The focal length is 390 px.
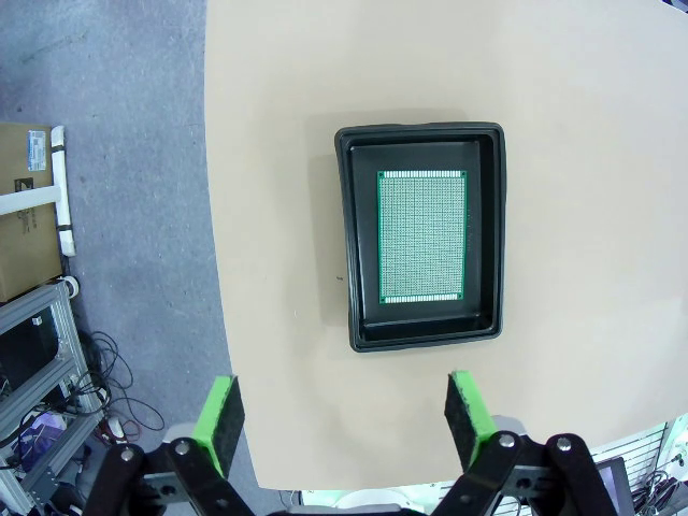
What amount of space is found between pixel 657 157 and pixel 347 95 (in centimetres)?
34.8

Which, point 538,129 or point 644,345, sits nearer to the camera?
point 538,129

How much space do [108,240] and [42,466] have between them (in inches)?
33.73

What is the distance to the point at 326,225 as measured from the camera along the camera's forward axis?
33.6 centimetres

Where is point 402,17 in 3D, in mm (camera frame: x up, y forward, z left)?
(214, 289, -50)

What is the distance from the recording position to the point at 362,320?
0.35 meters

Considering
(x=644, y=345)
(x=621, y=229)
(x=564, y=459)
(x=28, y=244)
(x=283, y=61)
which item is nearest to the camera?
(x=564, y=459)

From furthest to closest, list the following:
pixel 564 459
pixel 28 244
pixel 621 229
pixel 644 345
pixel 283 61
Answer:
1. pixel 28 244
2. pixel 644 345
3. pixel 621 229
4. pixel 283 61
5. pixel 564 459

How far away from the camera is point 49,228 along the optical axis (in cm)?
113.8

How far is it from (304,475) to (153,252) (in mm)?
1075

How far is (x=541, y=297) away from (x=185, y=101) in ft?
3.86

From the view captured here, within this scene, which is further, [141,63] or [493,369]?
[141,63]

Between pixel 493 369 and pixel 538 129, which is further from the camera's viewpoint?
pixel 493 369

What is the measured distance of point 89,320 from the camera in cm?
131.0

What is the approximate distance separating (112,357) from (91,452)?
26.71 inches

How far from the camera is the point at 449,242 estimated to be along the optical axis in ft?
1.11

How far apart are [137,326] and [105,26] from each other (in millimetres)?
1136

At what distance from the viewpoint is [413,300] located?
1.158ft

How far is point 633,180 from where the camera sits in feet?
1.07

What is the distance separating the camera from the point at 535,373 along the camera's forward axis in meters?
0.38

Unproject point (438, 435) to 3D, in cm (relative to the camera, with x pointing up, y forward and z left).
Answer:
(-19.6, 39.9, -10.5)

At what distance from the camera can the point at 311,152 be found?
0.32 metres

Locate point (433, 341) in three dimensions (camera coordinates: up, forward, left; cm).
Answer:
(-7.1, 34.0, -8.1)
